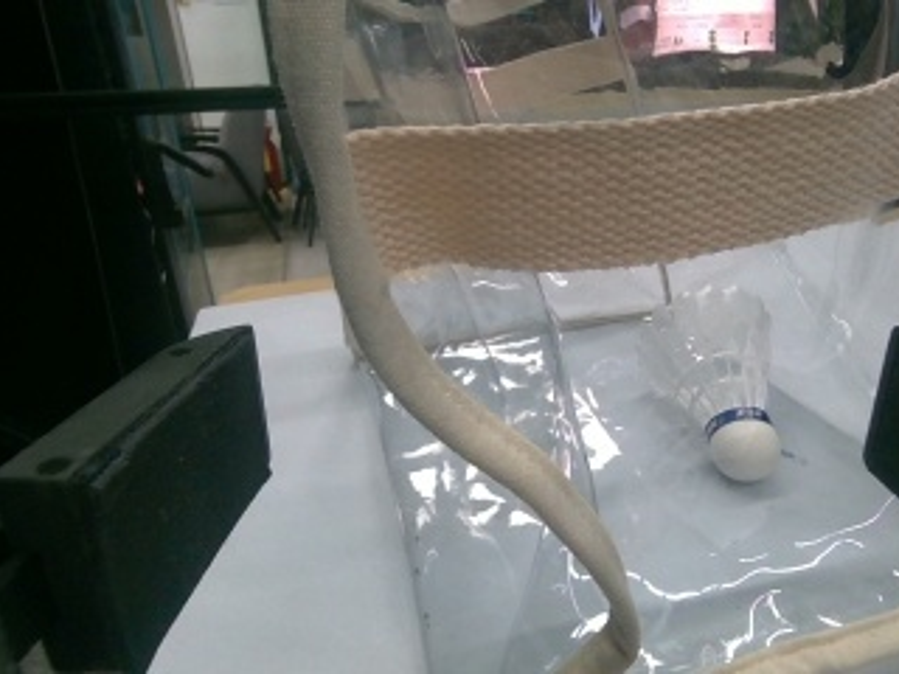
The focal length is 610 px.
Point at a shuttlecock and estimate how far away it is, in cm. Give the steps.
Position in the image: (686, 346)
Edge pixels: (656, 391), (765, 381)
Span in the image = sqrt((765 - 656)**2 + (391 - 381)**2) = 109 px
True span ~ 5.1 cm
Depth = focal length * true span / span in the image = 610 * 5.1 / 109 = 28.5 cm
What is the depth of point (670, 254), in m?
0.099
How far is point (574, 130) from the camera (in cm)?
8.9
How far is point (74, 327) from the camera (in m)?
1.159
